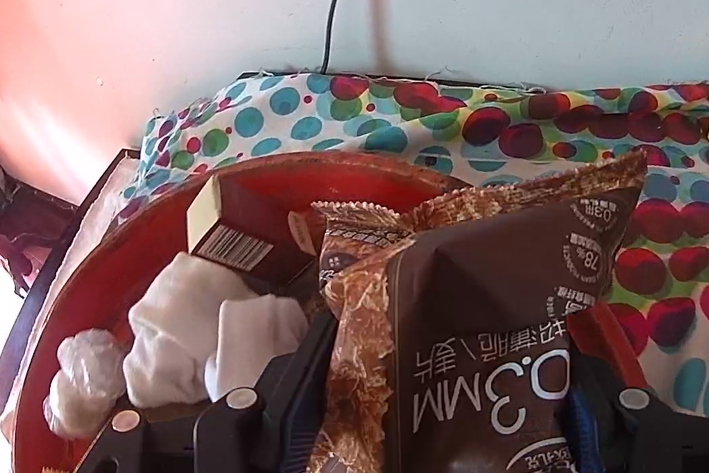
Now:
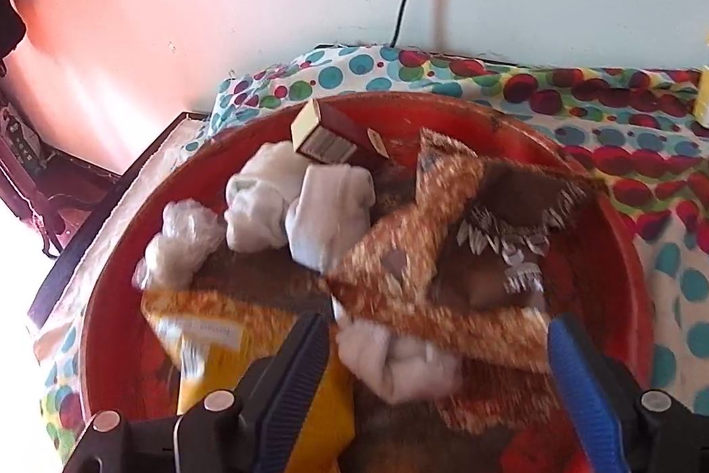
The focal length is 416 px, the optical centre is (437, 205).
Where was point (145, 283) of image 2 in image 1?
[52, 425]
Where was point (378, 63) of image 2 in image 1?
[305, 98]
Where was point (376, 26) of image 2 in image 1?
[303, 46]
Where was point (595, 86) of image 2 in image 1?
[584, 113]
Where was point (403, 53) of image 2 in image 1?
[336, 80]
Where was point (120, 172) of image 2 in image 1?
[77, 204]
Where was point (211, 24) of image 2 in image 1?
[131, 55]
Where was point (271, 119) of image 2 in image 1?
[167, 201]
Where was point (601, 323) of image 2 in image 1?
out of view
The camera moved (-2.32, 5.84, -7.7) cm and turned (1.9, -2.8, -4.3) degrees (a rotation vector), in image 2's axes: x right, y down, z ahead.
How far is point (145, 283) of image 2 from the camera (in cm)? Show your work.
In image 1: (52, 425)
Lens distortion: too large to triangulate
Depth ≈ 20.4 cm
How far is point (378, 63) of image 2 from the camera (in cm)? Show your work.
In image 1: (305, 98)
Lens distortion: too large to triangulate
Depth ≈ 38.3 cm
